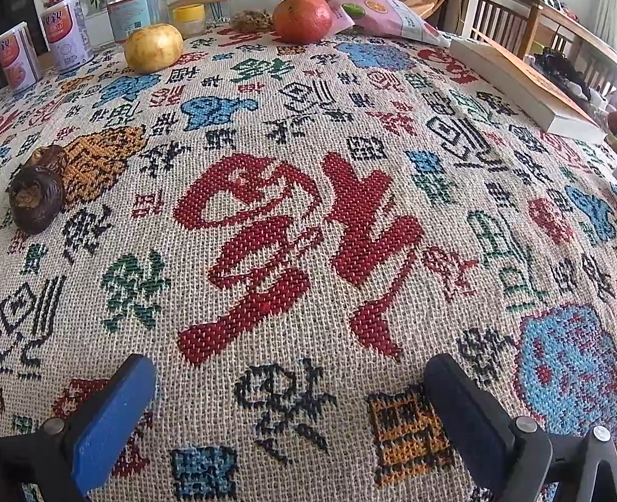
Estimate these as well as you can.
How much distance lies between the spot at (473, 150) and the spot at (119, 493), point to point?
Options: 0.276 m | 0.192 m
0.276 m
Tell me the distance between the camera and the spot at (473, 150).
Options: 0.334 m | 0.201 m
0.201 m
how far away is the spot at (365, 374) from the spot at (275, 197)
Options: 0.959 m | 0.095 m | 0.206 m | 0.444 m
0.095 m
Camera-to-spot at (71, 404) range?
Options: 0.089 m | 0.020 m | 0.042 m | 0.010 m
0.089 m
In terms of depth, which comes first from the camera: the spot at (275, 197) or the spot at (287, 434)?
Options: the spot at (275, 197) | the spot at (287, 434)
the spot at (287, 434)
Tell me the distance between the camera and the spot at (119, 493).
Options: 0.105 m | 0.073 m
0.073 m
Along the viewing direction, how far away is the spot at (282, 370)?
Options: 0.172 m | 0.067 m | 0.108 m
0.108 m
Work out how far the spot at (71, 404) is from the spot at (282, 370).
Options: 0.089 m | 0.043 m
0.089 m
